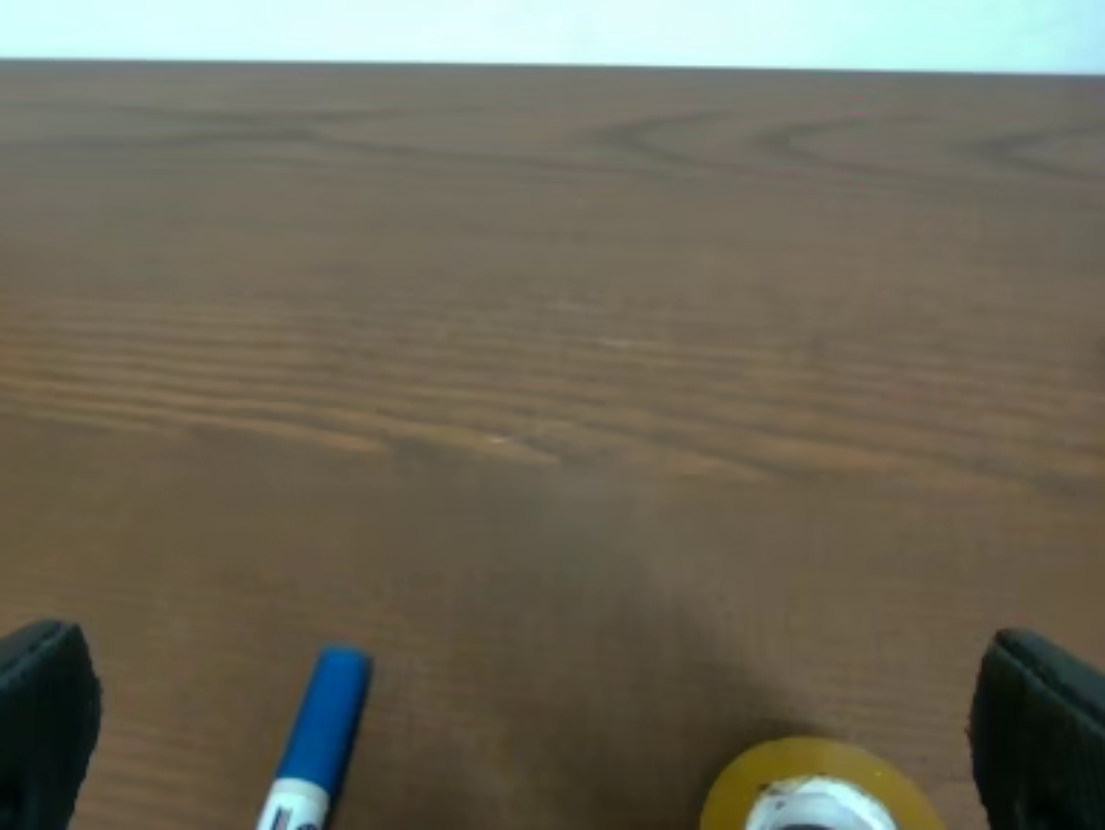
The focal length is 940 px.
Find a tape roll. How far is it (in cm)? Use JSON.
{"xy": [805, 779], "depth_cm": 21.9}
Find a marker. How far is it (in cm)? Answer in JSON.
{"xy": [314, 765], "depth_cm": 23.2}
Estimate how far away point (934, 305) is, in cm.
38.6
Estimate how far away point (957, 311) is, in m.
0.382
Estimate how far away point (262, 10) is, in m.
0.595
